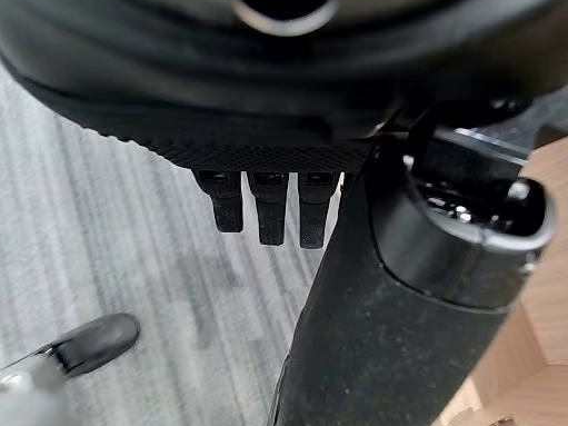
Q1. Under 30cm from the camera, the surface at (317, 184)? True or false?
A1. true

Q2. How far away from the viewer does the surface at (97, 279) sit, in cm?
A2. Close to 55cm.

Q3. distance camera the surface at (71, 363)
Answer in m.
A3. Maybe 0.48m.

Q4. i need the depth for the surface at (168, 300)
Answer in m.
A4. About 0.57m from the camera.

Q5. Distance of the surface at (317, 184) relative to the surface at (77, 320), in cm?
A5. roughly 54cm

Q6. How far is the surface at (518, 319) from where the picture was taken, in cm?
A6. Looks like 61cm.

